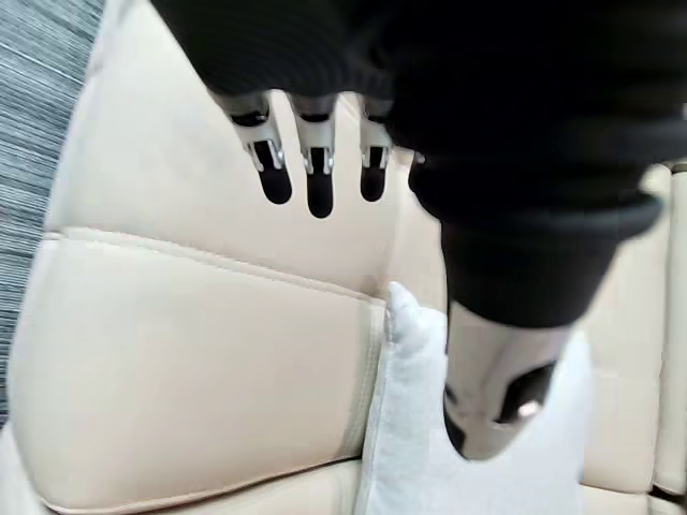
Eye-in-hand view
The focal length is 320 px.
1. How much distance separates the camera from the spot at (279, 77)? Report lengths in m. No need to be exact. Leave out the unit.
0.07
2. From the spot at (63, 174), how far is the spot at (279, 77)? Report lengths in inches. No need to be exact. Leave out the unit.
10
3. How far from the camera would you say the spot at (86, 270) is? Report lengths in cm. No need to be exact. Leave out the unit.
21
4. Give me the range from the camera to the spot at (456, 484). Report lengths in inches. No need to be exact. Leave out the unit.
14
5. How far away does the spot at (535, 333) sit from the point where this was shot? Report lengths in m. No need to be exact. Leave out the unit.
0.06
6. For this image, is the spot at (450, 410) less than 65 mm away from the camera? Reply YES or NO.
NO.
